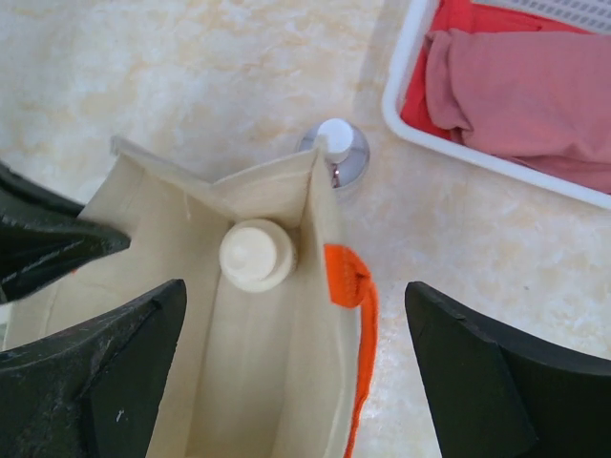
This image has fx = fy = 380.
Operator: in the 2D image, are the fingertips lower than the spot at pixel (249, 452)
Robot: No
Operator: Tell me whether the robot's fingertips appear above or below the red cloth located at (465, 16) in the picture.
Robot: Below
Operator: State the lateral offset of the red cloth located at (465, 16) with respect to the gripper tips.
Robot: Right: 19.1 cm
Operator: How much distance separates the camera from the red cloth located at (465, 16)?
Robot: 43.1 cm
